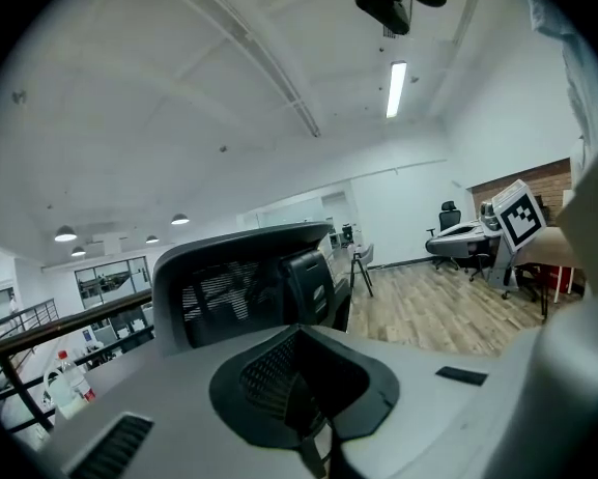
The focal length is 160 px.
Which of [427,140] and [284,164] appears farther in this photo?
[284,164]

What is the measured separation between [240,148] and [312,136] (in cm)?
169.8

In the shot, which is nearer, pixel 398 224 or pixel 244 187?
pixel 398 224

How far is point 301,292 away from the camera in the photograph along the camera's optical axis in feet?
0.507

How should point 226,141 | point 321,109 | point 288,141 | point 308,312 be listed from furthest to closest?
point 288,141, point 226,141, point 321,109, point 308,312

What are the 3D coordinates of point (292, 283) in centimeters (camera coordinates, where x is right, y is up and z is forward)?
(-0.6, -4.5, 15.5)

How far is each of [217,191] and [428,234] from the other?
545.3cm

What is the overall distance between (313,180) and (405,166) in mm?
2027

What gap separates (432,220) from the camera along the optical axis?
8.598ft

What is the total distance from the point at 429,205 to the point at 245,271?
3.733 meters

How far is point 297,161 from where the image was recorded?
3533 millimetres

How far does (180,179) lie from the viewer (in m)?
3.629

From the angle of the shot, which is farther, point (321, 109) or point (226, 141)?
point (226, 141)

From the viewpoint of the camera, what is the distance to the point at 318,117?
263.4 centimetres

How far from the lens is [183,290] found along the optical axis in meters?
0.141

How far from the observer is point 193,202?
446.9 centimetres

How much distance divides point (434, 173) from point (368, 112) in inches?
73.00

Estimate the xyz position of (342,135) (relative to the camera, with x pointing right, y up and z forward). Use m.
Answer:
(0.954, 2.330, 3.058)

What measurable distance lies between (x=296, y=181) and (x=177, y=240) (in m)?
4.718

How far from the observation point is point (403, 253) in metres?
2.988

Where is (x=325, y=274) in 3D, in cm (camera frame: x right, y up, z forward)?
(3.3, -4.2, 18.5)

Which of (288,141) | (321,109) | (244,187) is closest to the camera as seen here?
(321,109)

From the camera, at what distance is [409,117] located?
7.855ft
